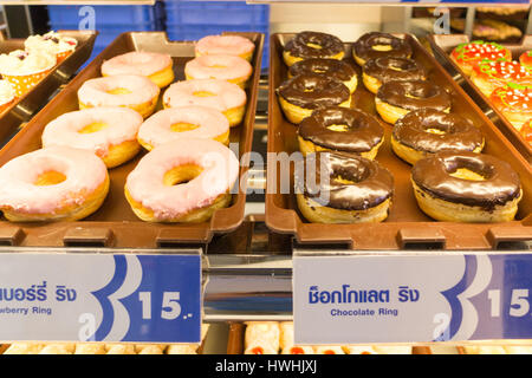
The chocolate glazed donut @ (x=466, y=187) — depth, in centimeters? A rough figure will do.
Roughly 53 cm.
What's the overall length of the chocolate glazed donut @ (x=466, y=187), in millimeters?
Roughly 83 mm.
